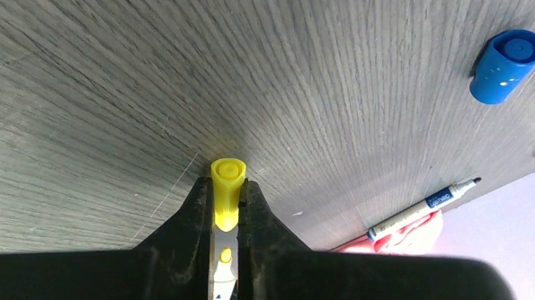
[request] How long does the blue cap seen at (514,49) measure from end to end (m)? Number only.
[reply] 0.030
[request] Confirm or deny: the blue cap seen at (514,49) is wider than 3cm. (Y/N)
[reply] N
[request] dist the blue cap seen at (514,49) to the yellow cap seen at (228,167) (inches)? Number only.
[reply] 4.3
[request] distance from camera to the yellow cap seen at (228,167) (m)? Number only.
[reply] 0.138
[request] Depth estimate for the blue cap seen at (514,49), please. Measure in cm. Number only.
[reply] 13.5
